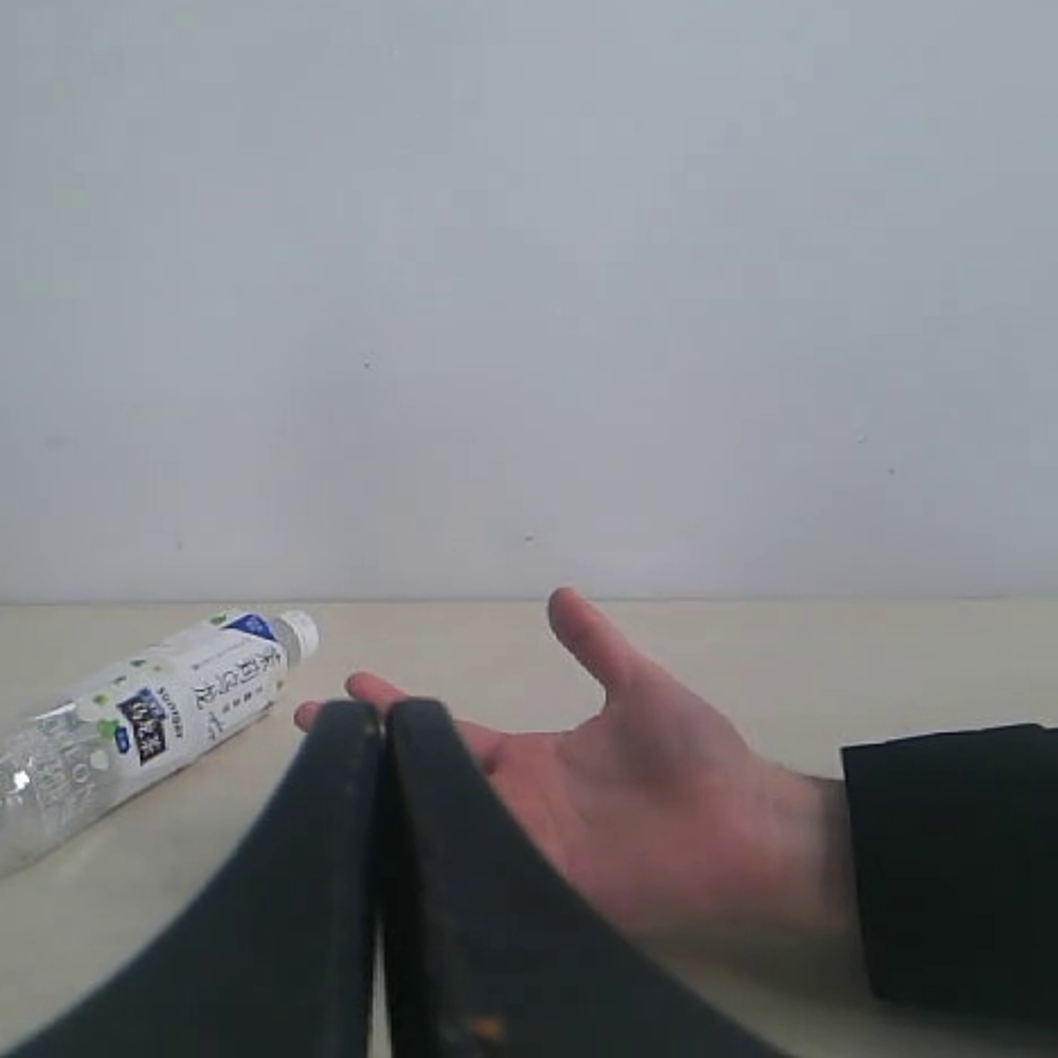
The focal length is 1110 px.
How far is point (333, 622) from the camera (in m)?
0.73
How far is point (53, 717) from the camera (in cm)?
52.8
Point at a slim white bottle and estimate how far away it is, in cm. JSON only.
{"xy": [46, 774], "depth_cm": 50.4}
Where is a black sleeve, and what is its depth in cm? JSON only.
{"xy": [975, 826], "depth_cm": 31.1}
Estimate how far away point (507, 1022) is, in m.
0.06
